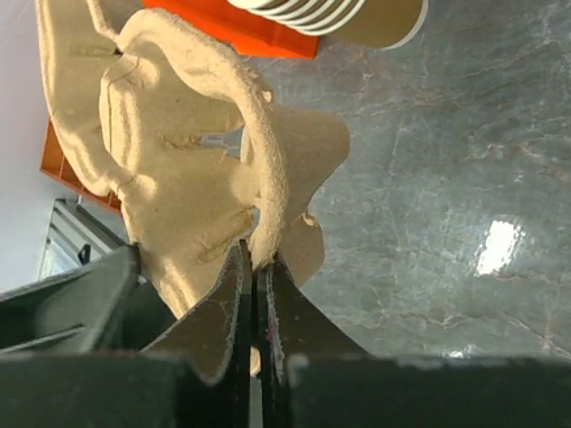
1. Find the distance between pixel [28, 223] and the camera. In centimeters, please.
85.9 cm
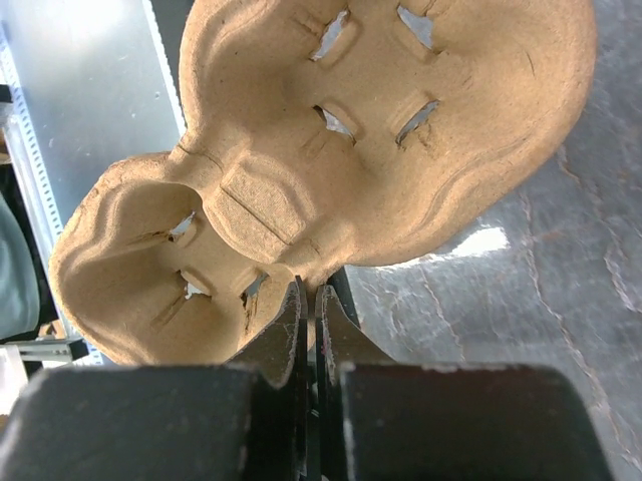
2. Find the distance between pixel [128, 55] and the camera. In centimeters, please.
42.8 cm
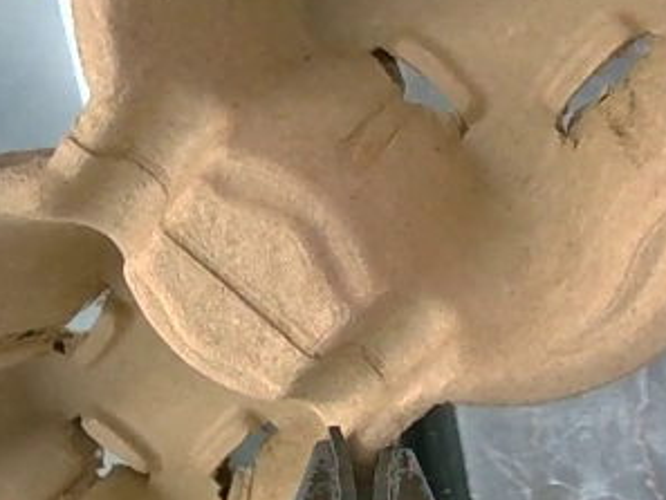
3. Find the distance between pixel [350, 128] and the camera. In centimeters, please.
14.2 cm
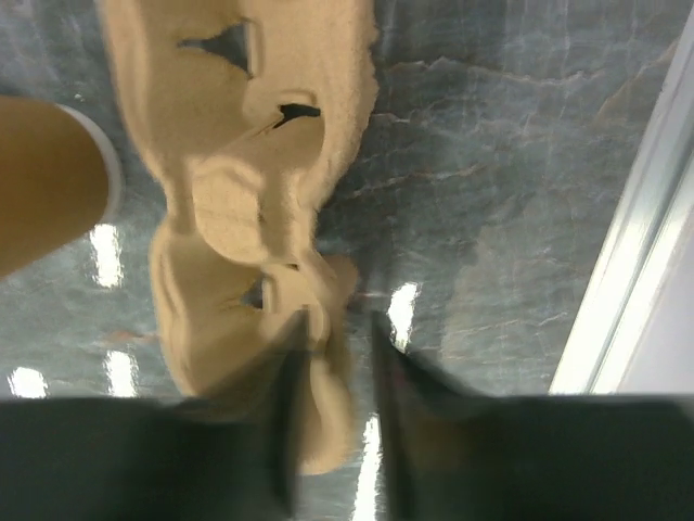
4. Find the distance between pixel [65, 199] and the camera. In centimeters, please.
17.1 cm
